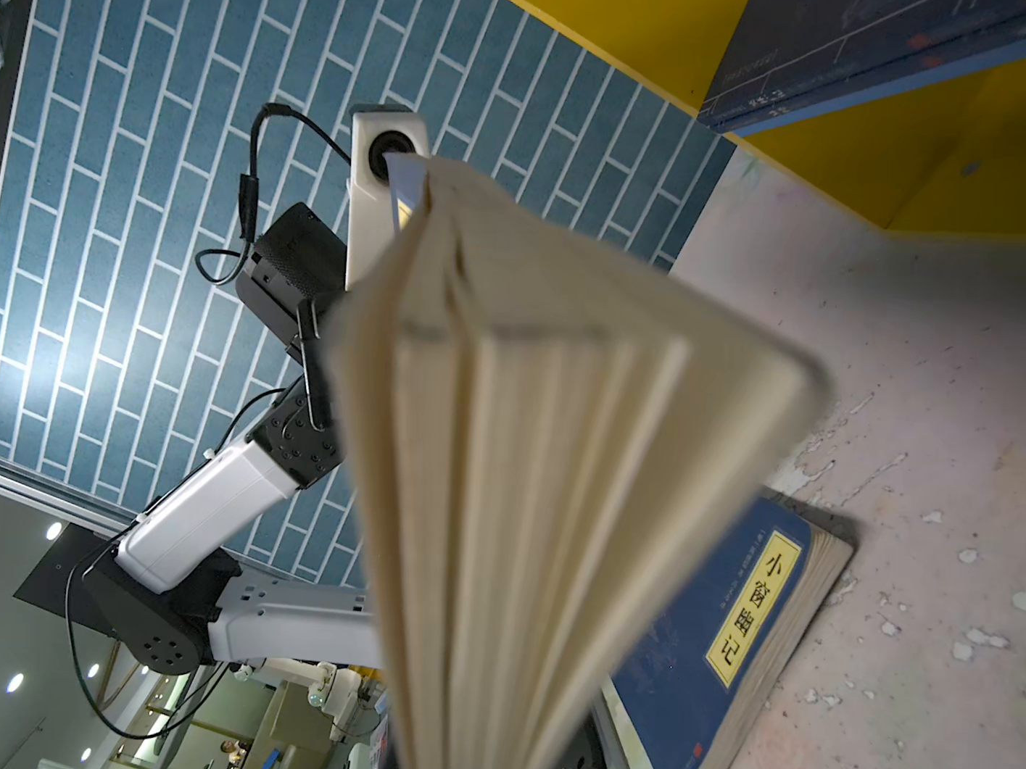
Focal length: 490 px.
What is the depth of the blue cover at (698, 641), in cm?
32.7
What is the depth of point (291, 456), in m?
0.324
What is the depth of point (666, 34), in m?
0.291
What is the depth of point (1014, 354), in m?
0.243
